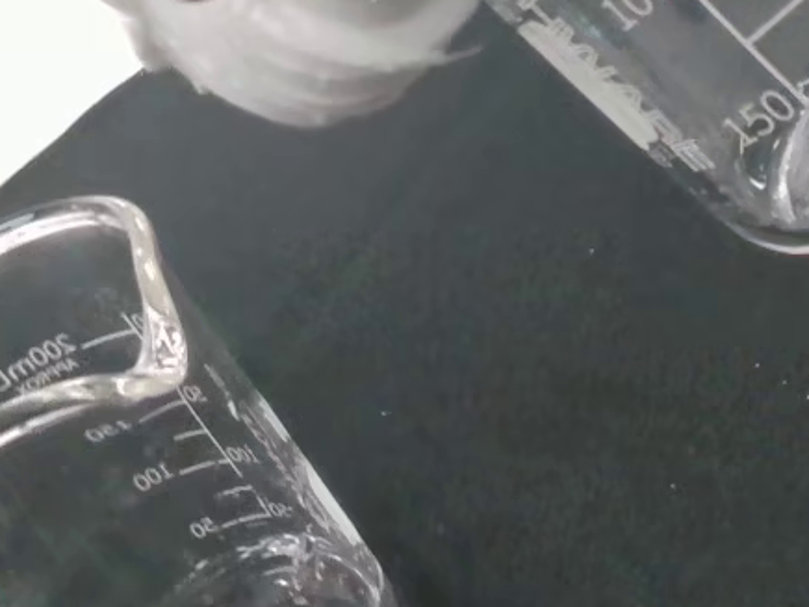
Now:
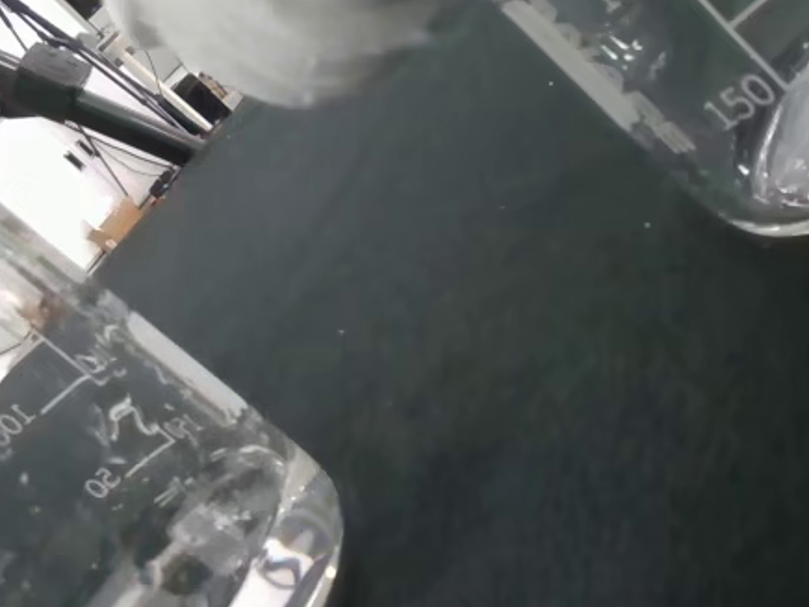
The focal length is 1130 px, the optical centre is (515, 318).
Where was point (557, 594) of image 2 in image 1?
out of view
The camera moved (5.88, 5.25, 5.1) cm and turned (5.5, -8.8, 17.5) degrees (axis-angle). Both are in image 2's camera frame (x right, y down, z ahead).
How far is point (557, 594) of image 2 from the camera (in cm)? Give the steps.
Match in image 1: out of view, so can't triangulate
Depth by eye ≈ 12.2 cm
